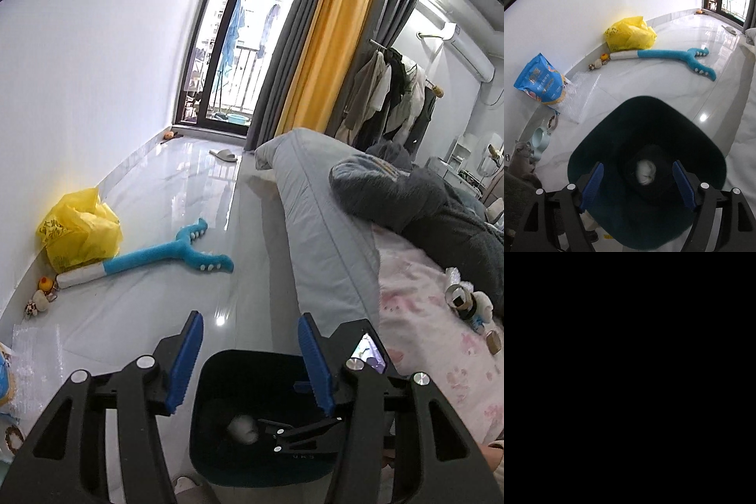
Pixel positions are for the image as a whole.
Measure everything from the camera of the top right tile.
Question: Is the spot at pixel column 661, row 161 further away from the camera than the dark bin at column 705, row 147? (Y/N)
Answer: Y

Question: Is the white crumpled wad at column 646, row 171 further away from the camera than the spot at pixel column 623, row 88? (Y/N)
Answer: N

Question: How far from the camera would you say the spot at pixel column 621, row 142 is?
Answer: approx. 29.3 centimeters

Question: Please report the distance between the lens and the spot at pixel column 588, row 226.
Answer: approx. 35.8 centimeters

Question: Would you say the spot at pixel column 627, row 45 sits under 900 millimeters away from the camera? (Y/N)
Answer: Y

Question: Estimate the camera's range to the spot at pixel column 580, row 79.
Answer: approx. 63.2 centimeters

